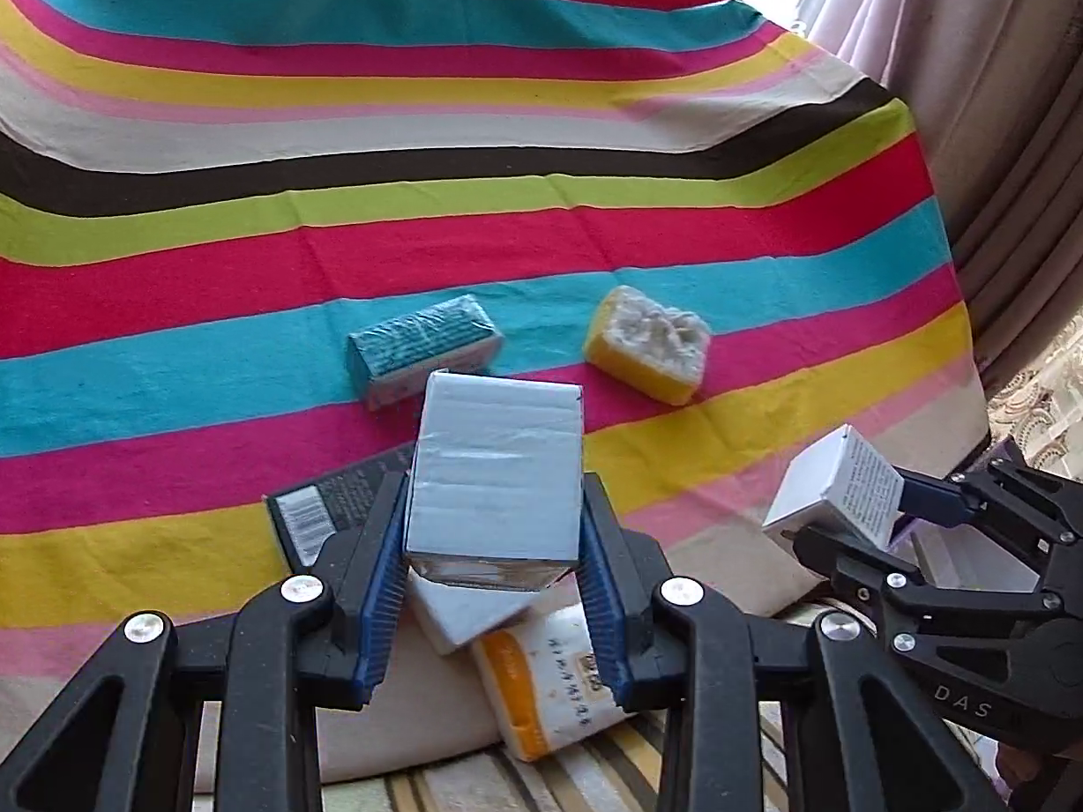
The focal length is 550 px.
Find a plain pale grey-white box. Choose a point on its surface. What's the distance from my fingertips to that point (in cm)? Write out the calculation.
Where the fingertips would meet: at (487, 486), depth ~ 13.1 cm
Plain pale grey-white box: at (495, 480), depth ~ 10.4 cm
Ahead = object depth - fingertip depth = 10.4 - 13.1 = -2.7 cm
Right of the fingertips ~ 0.2 cm
Down from the fingertips ~ -0.8 cm
Distance = sqrt(ahead**2 + right**2 + down**2) = sqrt((-2.7)**2 + 0.2**2 + (-0.8)**2) = 2.8 cm
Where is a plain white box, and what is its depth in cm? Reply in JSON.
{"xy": [838, 480], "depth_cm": 16.3}
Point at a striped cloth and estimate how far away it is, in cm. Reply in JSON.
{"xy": [137, 186], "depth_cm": 31.4}
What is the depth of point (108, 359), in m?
0.23
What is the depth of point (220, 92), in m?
0.39
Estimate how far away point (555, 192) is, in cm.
39.6
